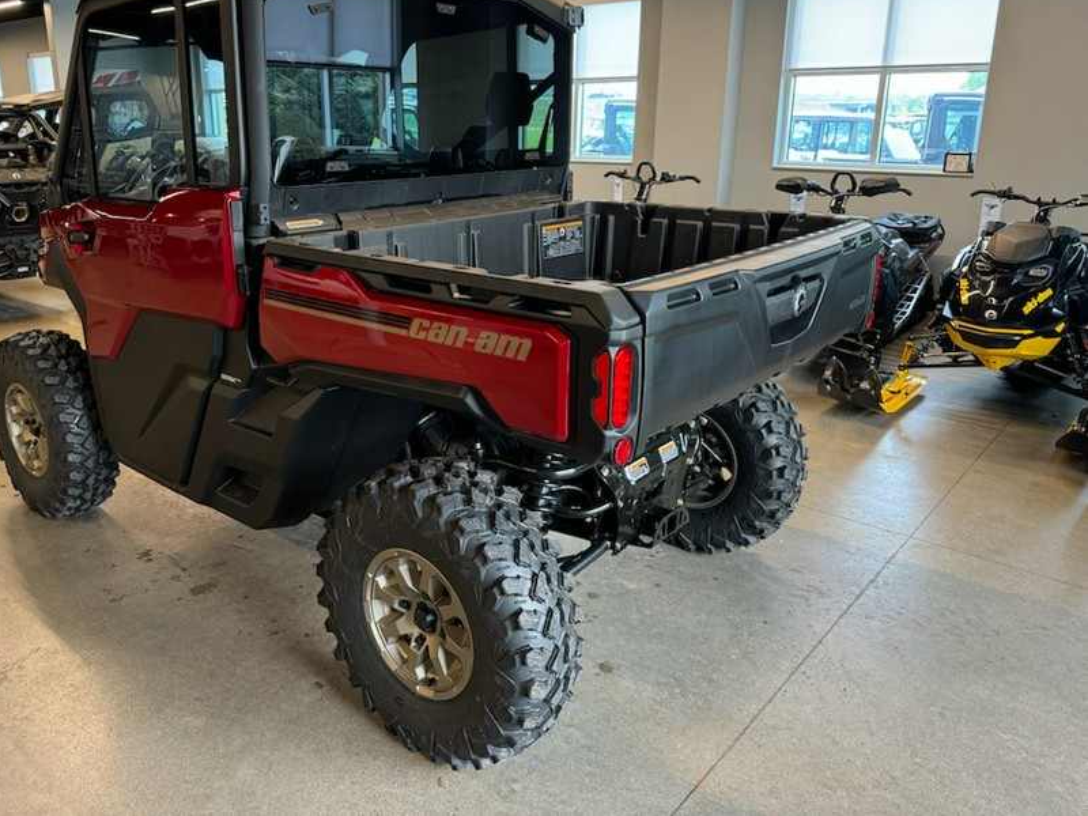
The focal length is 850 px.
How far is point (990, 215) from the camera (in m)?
5.926
